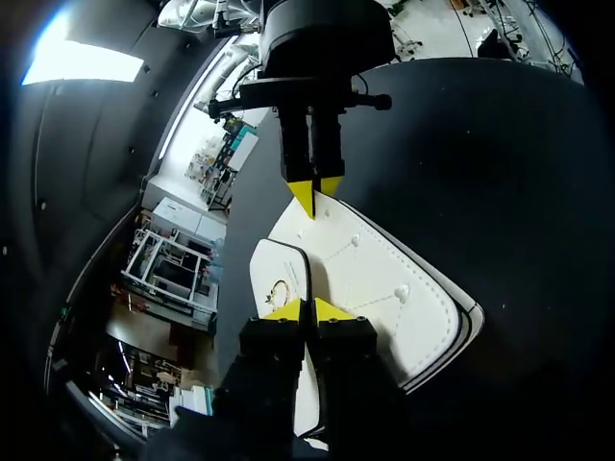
Input: How far is the surface at (x=212, y=94) from the surface at (x=142, y=265)?
[A] 10.0 ft
[B] 18.8 ft
Output: A
Input: How far is the surface at (x=167, y=145) from the surface at (x=286, y=152)?
[A] 37.8 ft
[B] 20.1 ft
Output: B
Input: How far is the surface at (x=153, y=144) from the surface at (x=204, y=209)?
[A] 20.8 ft
[B] 12.8 ft
[C] 33.9 ft
[D] 7.9 ft
Output: D
Input: The surface at (x=286, y=152) — depth?
[A] 1.0 ft
[B] 0.5 ft
Output: B
